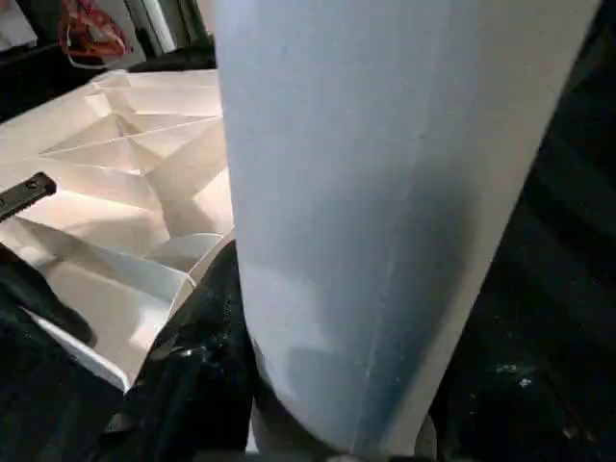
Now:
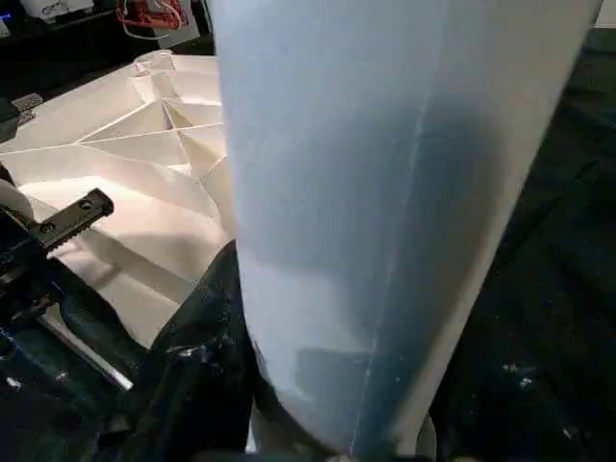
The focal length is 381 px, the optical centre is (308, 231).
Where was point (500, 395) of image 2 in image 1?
on the gripper
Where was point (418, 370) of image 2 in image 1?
on the gripper
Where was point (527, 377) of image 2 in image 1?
on the gripper
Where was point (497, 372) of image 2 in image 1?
on the gripper
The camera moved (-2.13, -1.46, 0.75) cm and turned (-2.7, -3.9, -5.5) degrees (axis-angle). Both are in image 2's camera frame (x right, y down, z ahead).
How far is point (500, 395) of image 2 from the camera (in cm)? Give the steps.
In image 1: it moves with the camera, so can't triangulate
Estimated depth ≈ 6.4 cm
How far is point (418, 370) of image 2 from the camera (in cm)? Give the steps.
In image 1: it moves with the camera, so can't triangulate
Estimated depth ≈ 6.5 cm
